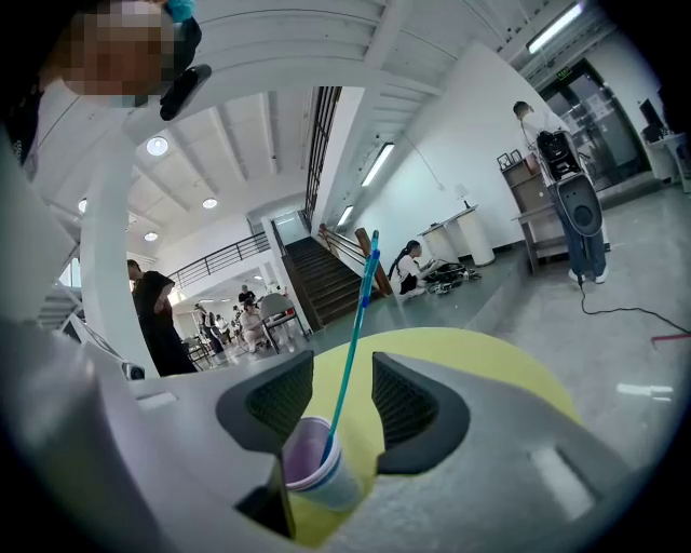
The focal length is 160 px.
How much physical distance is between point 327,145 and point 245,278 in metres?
5.689

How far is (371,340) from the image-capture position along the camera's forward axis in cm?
45.3

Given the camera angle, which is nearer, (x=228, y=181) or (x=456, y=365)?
(x=456, y=365)

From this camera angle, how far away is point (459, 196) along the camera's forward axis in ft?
5.721

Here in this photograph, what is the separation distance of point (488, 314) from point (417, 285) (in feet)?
4.137

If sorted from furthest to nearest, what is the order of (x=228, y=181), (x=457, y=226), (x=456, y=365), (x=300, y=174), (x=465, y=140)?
1. (x=300, y=174)
2. (x=228, y=181)
3. (x=457, y=226)
4. (x=465, y=140)
5. (x=456, y=365)

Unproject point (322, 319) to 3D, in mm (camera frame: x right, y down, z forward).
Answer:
(-335, 765, 2534)

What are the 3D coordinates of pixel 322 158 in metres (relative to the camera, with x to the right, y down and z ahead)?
(-0.438, -2.391, 2.995)

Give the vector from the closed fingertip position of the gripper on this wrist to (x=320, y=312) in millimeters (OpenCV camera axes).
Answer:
(-386, 648, 2595)

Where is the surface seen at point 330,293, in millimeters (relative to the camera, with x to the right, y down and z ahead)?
(-230, 407, 3022)

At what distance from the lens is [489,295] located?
1036 millimetres

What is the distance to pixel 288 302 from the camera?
2.020m

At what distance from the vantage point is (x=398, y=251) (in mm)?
3928

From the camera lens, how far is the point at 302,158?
6018 mm

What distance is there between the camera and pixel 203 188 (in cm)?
472.8

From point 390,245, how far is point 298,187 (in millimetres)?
5089

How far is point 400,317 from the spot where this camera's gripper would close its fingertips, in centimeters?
166.1

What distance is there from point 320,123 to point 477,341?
367.0 cm

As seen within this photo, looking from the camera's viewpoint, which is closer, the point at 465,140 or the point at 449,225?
the point at 465,140

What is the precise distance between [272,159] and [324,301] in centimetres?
594.8

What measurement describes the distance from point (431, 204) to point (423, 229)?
21.33 inches

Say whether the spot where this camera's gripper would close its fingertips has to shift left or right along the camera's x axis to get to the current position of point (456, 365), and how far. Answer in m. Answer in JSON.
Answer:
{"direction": "right", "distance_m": 0.200}

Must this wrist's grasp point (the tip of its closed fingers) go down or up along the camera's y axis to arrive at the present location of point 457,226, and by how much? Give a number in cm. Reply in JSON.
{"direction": "up", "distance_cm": 75.8}

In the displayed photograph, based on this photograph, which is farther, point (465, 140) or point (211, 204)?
point (211, 204)

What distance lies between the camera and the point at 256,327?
2.450 meters

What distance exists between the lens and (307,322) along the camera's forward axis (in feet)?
7.628

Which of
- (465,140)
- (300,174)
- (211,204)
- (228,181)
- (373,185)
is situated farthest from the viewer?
(300,174)
